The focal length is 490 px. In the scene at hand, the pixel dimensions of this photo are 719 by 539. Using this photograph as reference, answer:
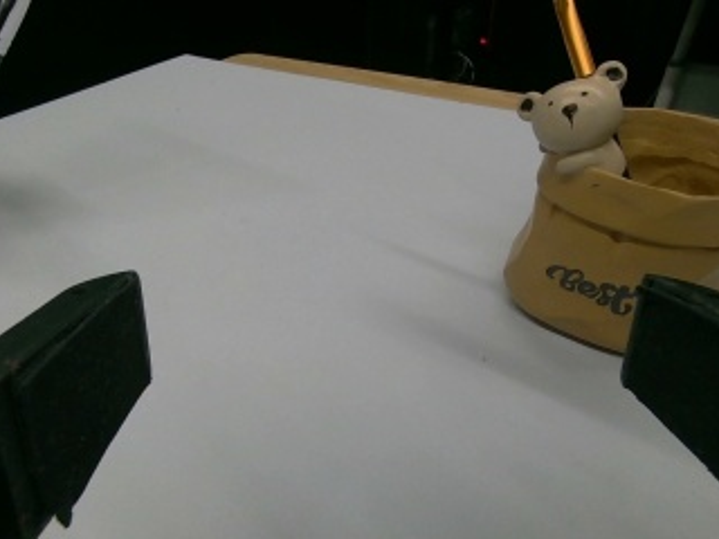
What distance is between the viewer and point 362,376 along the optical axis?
0.665 ft

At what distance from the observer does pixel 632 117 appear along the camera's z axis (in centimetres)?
20.4

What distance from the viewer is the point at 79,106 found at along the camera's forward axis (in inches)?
19.28

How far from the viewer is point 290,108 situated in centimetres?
45.1

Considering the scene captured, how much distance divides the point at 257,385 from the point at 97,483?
6.7 cm

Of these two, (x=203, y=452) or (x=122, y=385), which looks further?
(x=203, y=452)

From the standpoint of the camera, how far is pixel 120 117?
46.2 centimetres

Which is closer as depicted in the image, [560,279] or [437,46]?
[560,279]

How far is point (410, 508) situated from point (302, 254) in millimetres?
150

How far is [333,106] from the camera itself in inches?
17.75

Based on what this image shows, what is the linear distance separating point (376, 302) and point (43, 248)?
21.4cm

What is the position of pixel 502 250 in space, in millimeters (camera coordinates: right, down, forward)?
(76, -10, 265)

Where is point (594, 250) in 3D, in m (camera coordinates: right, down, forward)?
(0.084, -0.007, 0.177)

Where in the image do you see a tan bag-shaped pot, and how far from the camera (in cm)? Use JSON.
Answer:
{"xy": [641, 241], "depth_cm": 16.7}

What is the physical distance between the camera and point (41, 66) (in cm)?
88.1

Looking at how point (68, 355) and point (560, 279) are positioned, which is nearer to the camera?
point (68, 355)

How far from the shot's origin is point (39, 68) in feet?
2.883

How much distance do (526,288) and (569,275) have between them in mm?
23
